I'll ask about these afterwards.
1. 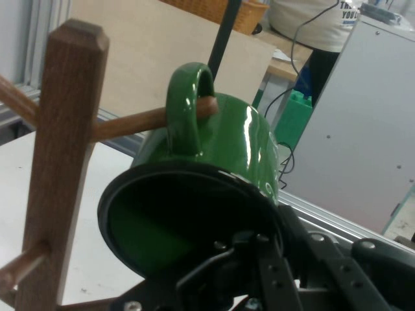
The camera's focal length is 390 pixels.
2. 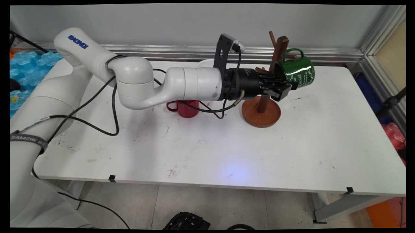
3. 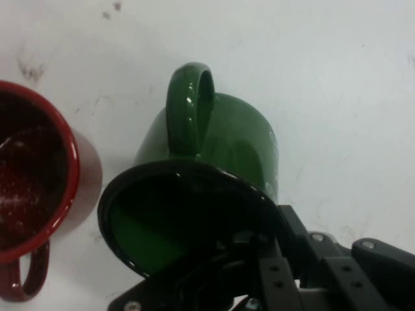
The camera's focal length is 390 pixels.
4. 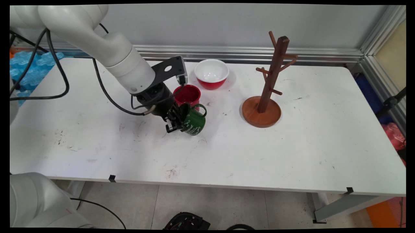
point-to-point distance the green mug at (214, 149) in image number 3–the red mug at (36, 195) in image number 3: 20 cm
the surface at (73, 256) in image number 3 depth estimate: 30 cm
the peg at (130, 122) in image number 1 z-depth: 19 cm
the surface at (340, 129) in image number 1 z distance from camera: 101 cm
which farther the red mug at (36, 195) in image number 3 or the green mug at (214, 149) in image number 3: the red mug
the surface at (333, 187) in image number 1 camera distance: 107 cm
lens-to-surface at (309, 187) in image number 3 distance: 31 cm
